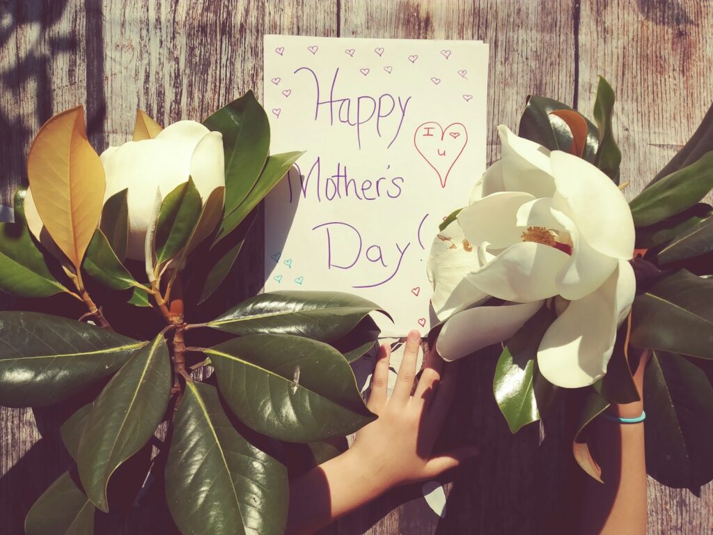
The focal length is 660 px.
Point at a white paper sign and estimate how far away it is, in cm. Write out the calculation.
Position in the image: (370, 161)
Opposite edges: (349, 290), (390, 40)
Size in pixels = sqrt((390 - 349)^2 + (290 - 40)^2) = 253 px
Physical size ≈ 27.0 cm
Distance from the camera = focal length * physical size / size in pixels = 660 * 27.0 / 253 = 70.4 cm
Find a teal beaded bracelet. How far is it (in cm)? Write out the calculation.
Position in the image: (625, 419)
Opposite edges: (601, 415), (645, 419)
Size in pixels = sqrt((645 - 601)^2 + (419 - 415)^2) = 44 px
Physical size ≈ 4.0 cm
Distance from the camera = focal length * physical size / size in pixels = 660 * 4.0 / 44 = 60.0 cm
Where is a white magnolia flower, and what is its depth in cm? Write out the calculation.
Position in the image: (537, 261)
Opposite edges: (539, 145), (543, 375)
Size in pixels = sqrt((543 - 539)^2 + (375 - 145)^2) = 230 px
Physical size ≈ 17.0 cm
Distance from the camera = focal length * physical size / size in pixels = 660 * 17.0 / 230 = 48.8 cm
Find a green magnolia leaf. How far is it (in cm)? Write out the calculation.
Position in the image: (296, 315)
Opposite edges: (205, 324), (382, 310)
Size in pixels = sqrt((382 - 205)^2 + (324 - 310)^2) = 178 px
Physical size ≈ 15.9 cm
Distance from the camera = focal length * physical size / size in pixels = 660 * 15.9 / 178 = 59.0 cm
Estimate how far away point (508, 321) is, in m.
0.522
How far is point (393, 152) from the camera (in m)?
0.703
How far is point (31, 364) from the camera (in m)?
0.516
